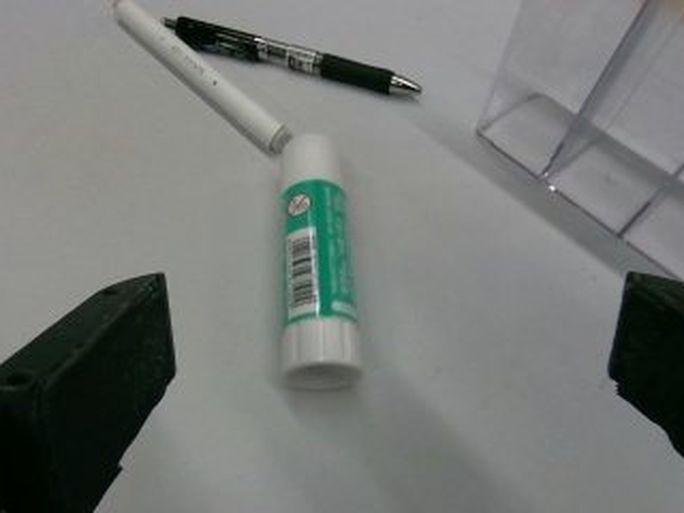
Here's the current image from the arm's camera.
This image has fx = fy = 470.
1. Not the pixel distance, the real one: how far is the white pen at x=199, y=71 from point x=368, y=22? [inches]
Around 4.5 inches.
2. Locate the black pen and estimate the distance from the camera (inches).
x=293, y=52, 9.6 inches
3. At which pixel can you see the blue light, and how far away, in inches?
I don't see a blue light.
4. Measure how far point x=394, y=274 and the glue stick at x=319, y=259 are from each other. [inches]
Roughly 1.6 inches in a straight line.
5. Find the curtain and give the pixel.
I don't see any curtain in this image.
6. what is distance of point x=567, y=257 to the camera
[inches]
7.6 inches from the camera.
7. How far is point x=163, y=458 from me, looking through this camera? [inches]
It's roughly 5.5 inches from the lens.
